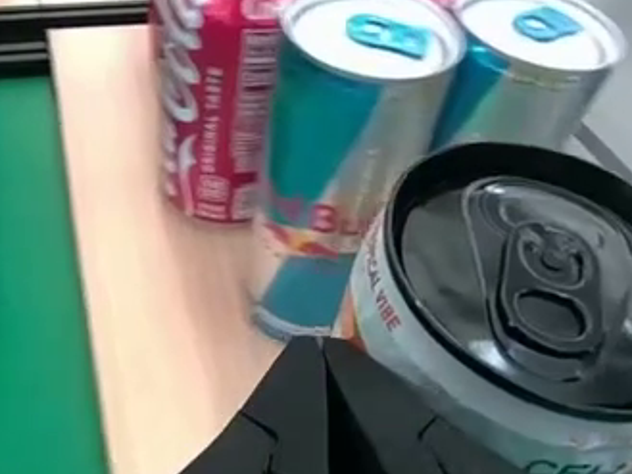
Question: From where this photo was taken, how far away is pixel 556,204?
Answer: 12.6 cm

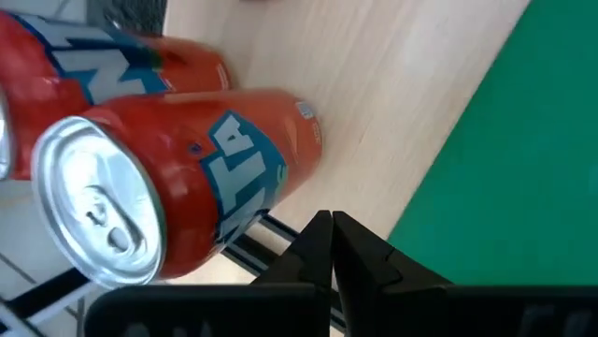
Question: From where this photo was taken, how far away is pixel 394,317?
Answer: 5.1 cm

